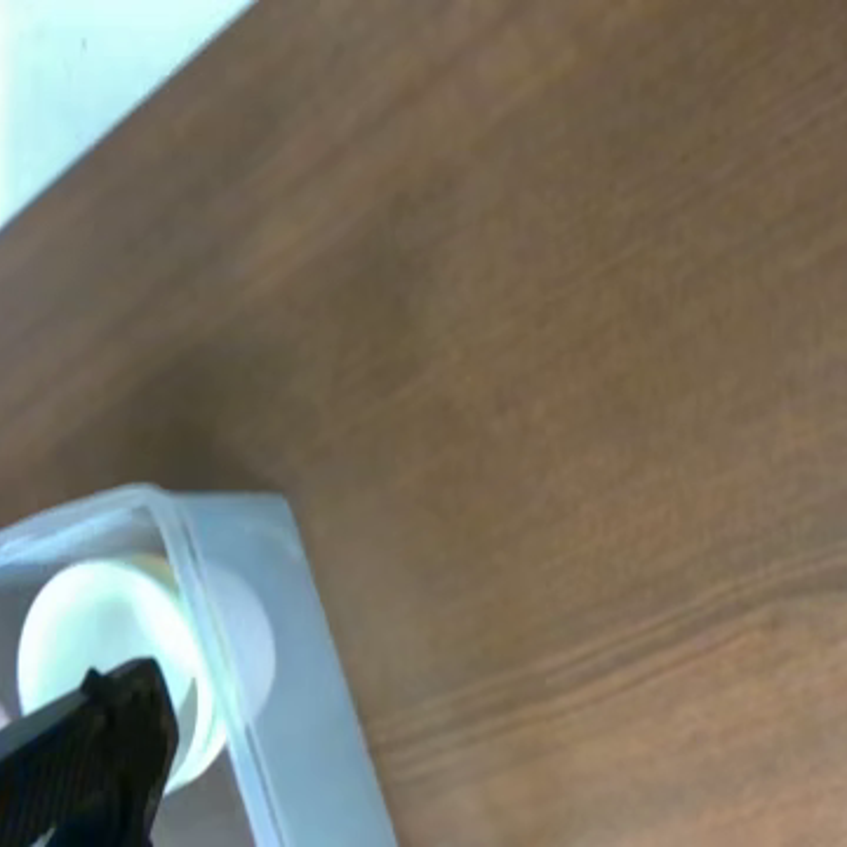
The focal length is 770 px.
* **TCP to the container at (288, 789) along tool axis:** 6.5 inches.
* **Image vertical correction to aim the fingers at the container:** Down.
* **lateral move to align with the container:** 4.4 inches to the left.
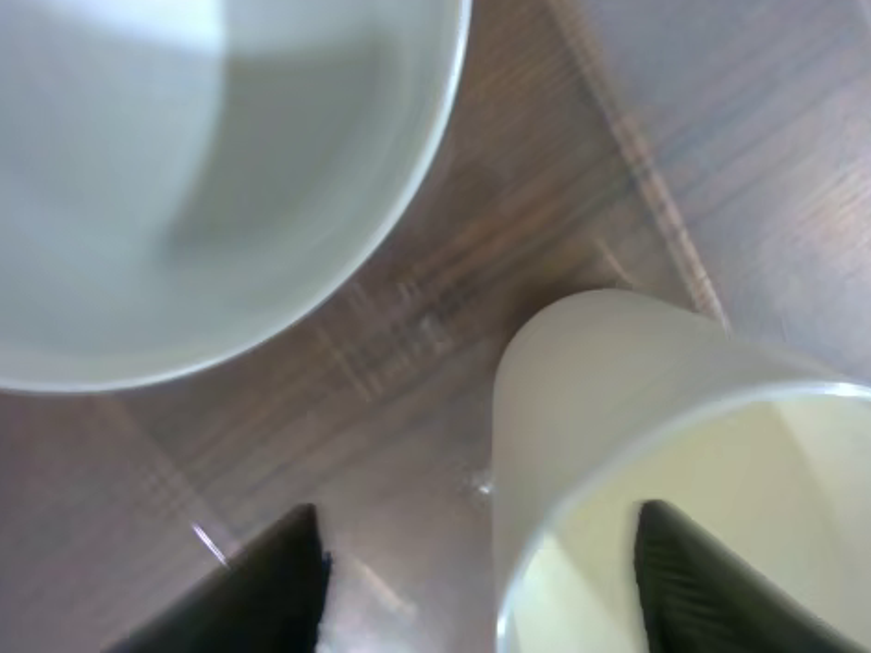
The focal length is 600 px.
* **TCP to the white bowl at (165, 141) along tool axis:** 2.3 inches.
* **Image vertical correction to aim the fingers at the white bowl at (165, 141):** Up.
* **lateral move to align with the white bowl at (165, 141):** 2.6 inches to the left.
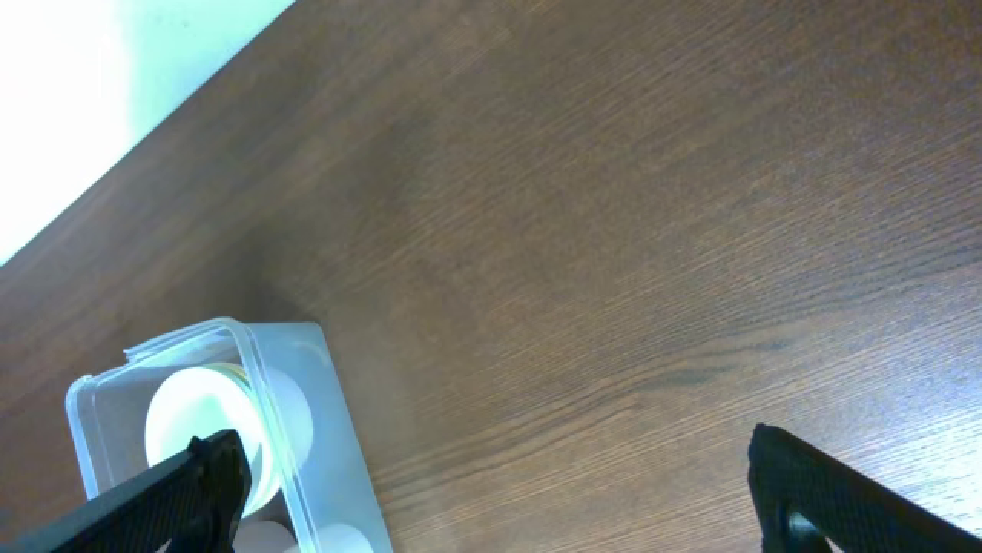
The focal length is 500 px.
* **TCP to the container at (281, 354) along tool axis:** 8.9 inches.
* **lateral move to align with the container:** 5.8 inches to the left.
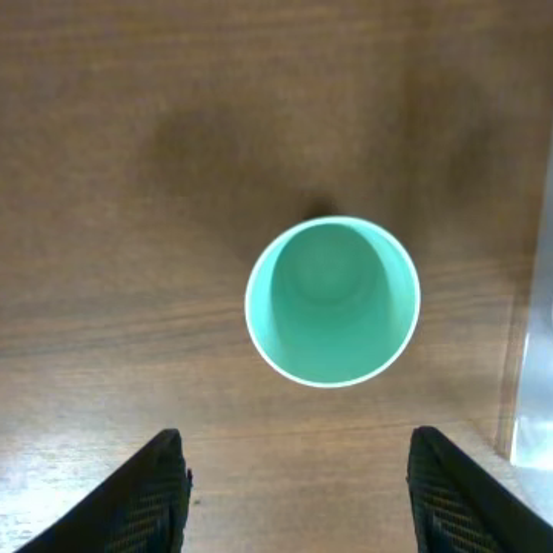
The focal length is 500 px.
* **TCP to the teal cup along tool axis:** 7.9 inches.
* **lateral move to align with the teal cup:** 0.8 inches to the right.
